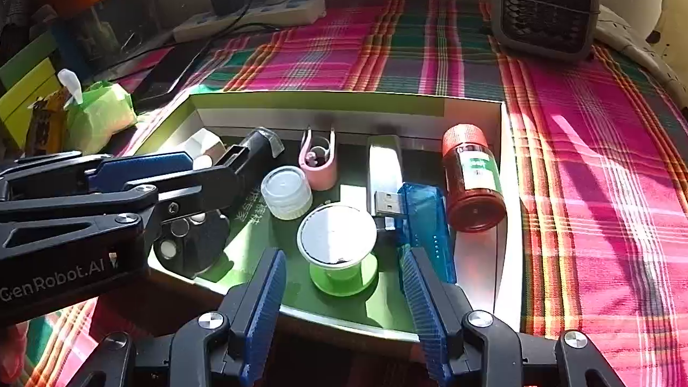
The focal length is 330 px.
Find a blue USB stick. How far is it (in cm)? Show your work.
Position in the image: (421, 221)
Edges: (398, 237), (448, 230)
Size in the image = √((448 − 398)² + (237 − 230)²) = 50 px
Real size ≈ 2.4 cm
Depth = focal length × real size / size in the image = 330 × 2.4 / 50 = 15.8 cm
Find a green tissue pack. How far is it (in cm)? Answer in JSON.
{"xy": [98, 115], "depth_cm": 26.3}
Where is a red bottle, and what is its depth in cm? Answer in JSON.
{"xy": [474, 181], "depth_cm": 14.8}
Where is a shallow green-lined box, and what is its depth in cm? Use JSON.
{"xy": [344, 106], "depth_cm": 21.9}
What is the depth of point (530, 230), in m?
0.158
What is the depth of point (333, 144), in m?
0.201
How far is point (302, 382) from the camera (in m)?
0.124
